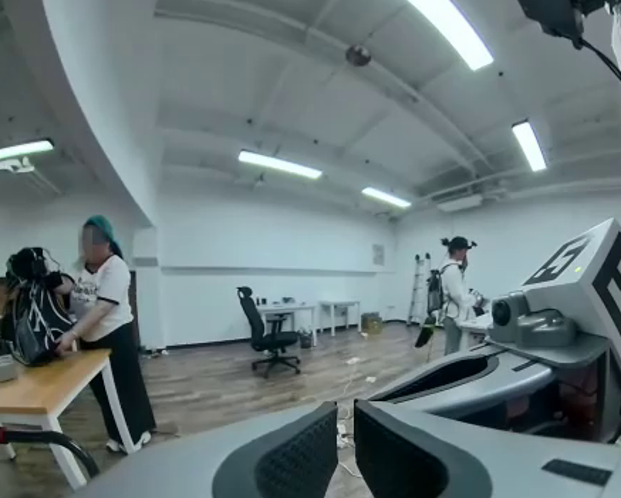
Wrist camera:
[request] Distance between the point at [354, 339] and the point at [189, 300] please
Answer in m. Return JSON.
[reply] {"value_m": 3.43}
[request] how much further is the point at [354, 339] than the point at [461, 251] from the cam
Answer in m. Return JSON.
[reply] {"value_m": 2.15}
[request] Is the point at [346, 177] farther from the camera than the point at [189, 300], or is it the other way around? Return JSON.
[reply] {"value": "point at [346, 177]"}
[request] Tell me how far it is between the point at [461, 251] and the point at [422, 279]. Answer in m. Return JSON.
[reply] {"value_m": 3.55}
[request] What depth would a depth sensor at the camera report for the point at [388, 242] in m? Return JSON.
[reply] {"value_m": 6.26}
